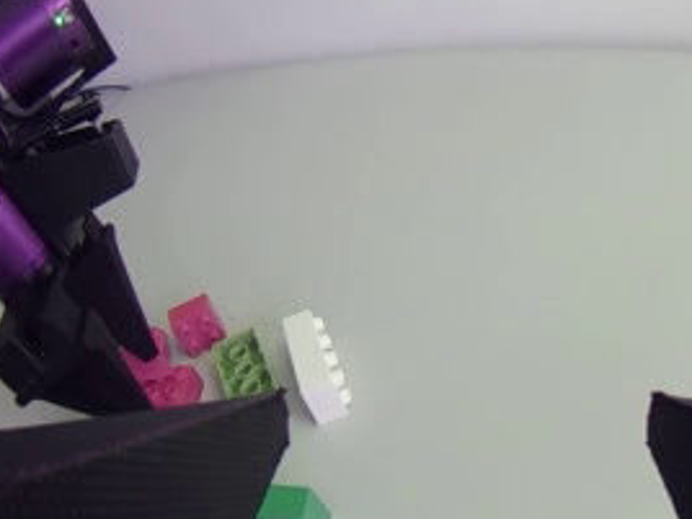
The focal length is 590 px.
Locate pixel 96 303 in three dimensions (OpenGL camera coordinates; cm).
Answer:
(-15.0, -2.5, -32.8)

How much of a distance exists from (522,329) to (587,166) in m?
0.182

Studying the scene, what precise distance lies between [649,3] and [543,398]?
514 mm

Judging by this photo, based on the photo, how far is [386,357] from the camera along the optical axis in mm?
354

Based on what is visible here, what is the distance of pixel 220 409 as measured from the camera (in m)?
0.093

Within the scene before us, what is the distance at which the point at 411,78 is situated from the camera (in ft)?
2.190

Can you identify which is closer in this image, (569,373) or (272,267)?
(569,373)

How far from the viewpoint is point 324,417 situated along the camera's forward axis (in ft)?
1.068

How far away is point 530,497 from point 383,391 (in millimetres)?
108

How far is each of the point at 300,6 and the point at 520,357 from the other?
0.616 meters

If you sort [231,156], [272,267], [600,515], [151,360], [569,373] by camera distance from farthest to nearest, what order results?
1. [231,156]
2. [272,267]
3. [151,360]
4. [569,373]
5. [600,515]

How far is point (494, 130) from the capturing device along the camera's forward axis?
0.526 meters

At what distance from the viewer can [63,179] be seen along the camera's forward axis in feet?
0.789

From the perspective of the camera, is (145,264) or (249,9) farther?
(249,9)

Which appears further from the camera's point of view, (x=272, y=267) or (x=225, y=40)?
(x=225, y=40)

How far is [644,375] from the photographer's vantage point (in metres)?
0.285

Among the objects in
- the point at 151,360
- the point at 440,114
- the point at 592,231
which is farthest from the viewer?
the point at 440,114

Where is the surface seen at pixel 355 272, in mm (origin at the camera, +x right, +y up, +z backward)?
(6, -9, -423)

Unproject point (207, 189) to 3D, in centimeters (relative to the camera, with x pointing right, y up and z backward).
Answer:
(-14.2, 6.9, -58.7)

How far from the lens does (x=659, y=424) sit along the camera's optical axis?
9.5 cm

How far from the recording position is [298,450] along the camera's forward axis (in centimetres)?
31.9

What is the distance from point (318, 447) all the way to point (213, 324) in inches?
4.86
